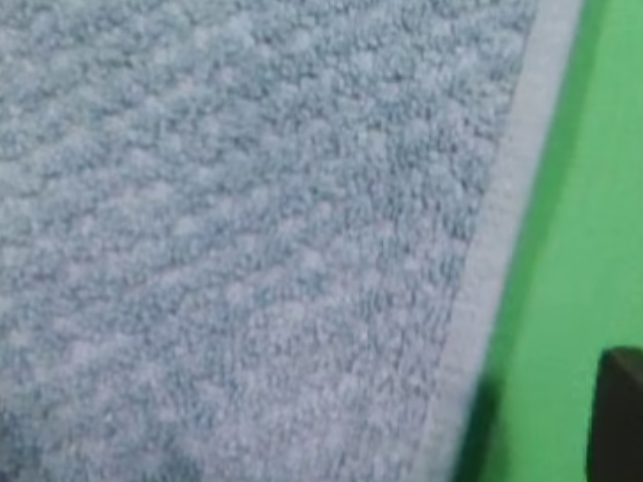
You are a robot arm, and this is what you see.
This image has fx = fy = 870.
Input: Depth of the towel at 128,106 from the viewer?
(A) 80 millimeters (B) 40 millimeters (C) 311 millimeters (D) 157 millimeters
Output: D
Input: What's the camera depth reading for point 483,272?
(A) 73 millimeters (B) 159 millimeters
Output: B
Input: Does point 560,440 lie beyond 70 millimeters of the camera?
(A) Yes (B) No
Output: A
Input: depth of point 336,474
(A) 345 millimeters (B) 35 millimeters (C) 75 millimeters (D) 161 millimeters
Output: D
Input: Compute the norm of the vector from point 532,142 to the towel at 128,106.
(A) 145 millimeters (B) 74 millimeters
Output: B
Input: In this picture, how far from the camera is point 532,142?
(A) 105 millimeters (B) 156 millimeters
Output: B
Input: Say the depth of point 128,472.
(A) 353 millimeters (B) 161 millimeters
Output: B
